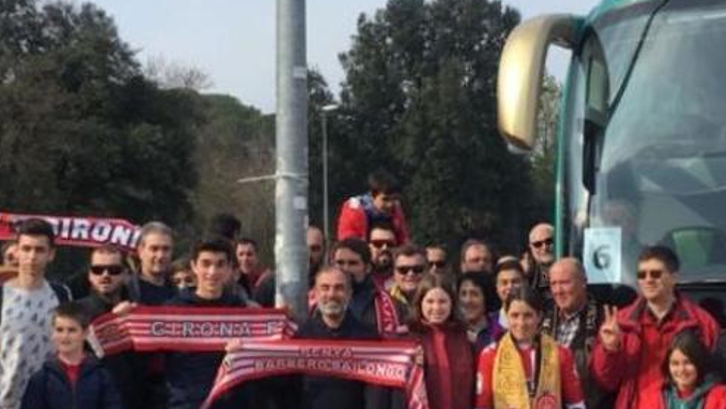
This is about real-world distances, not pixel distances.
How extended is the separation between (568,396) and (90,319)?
2510 millimetres

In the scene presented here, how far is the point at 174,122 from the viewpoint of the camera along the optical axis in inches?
1907

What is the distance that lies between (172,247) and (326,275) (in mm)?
1089

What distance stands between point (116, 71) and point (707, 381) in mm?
41467

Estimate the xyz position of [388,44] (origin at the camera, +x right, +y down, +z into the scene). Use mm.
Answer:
(1153, -7147, 66432)

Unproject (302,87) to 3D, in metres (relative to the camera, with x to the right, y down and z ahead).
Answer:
(-0.31, -0.59, 7.51)

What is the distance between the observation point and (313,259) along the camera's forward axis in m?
10.4

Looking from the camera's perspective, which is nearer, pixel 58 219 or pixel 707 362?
pixel 707 362

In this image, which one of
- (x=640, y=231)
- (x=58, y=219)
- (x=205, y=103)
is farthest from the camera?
(x=205, y=103)

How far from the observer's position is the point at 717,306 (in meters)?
8.52

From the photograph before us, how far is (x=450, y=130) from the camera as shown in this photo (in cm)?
6077

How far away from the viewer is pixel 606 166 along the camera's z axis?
30.2 ft

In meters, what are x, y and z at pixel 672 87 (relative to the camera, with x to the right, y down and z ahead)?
(1.90, -0.72, 9.11)

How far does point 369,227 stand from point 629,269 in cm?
244

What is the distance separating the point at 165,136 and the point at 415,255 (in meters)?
38.7

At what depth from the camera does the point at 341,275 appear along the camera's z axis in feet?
25.8

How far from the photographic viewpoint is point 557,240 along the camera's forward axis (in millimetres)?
9568

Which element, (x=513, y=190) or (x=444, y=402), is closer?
(x=444, y=402)

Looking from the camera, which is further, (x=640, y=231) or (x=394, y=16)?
(x=394, y=16)

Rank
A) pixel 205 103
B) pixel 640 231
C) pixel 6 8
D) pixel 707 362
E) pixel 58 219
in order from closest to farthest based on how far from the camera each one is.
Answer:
1. pixel 707 362
2. pixel 640 231
3. pixel 58 219
4. pixel 6 8
5. pixel 205 103

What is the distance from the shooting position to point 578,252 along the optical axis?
30.2ft

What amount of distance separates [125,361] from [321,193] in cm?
5364

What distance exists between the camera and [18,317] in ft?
25.1
